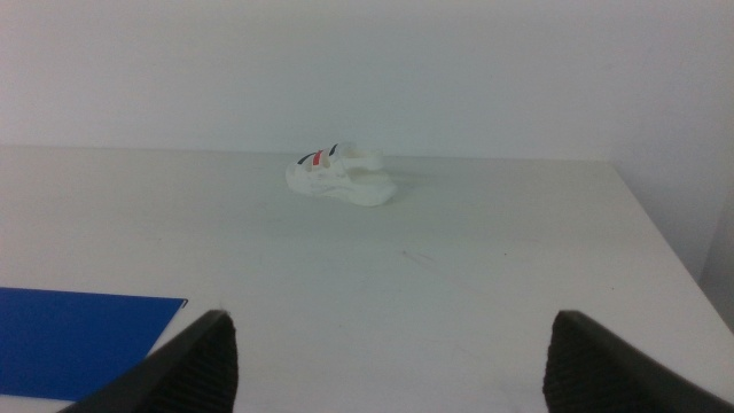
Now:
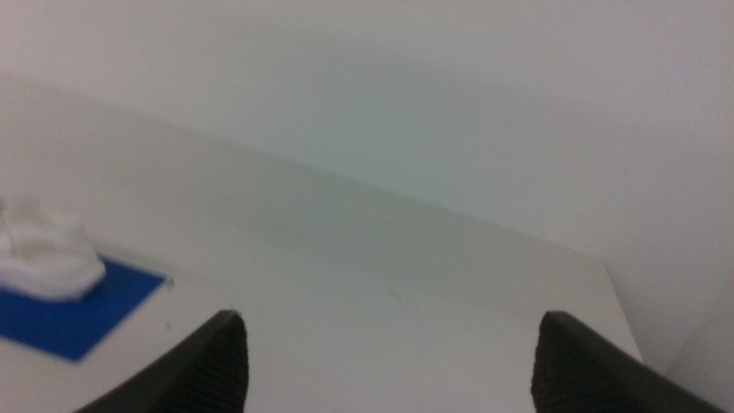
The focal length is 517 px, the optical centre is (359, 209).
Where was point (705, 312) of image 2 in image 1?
[729, 186]
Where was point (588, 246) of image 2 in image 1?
[593, 154]
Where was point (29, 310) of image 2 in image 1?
[60, 363]
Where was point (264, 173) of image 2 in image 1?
[257, 176]
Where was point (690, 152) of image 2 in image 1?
[669, 30]
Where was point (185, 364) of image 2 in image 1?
on the gripper
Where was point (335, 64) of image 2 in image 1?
[293, 49]
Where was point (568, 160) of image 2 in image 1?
[548, 74]
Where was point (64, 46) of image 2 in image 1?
[33, 110]
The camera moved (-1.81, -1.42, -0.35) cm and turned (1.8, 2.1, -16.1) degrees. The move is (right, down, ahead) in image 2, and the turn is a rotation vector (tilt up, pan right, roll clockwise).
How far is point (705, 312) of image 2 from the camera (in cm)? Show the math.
In image 1: (729, 186)
Lens distortion: small
Corrected for the turn = (729, 186) rotated by (-1.8, -2.1, 16.1) degrees = (692, 301)
Disparity in x = 692 - 705 = -13 px
Pixels from centre = 692 - 359 = 333 px
Depth = (focal length × move right - pixels from centre × move ahead) / disparity = (517 × (-1.81) - 333 × (-0.35)) / (-13) = (-935.77 - (-116.55)) / (-13) = -819.22 / (-13) = 63.0 cm
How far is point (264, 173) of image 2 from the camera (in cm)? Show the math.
In image 1: (257, 176)
Lens distortion: small
Corrected for the turn = (257, 176) rotated by (-1.8, -2.1, 16.1) degrees = (249, 162)
Disparity in x = 249 - 264 = -15 px
Pixels from centre = 249 - 359 = -110 px
Depth = (focal length × move right - pixels from centre × move ahead) / disparity = (517 × (-1.81) - (-110) × (-0.35)) / (-15) = (-935.77 - 38.5) / (-15) = -974.27 / (-15) = 65.0 cm
